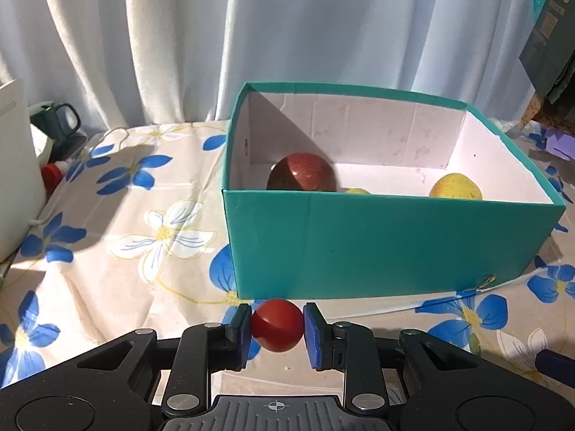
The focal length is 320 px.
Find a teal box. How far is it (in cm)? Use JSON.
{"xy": [380, 243], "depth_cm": 20.1}
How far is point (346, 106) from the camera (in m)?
0.34
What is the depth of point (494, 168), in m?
0.29
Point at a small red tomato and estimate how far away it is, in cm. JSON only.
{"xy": [277, 325], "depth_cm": 12.8}
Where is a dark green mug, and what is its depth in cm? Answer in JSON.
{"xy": [62, 119], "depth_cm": 43.2}
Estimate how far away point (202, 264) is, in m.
0.28
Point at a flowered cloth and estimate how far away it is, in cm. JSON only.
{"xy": [115, 193], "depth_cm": 35.3}
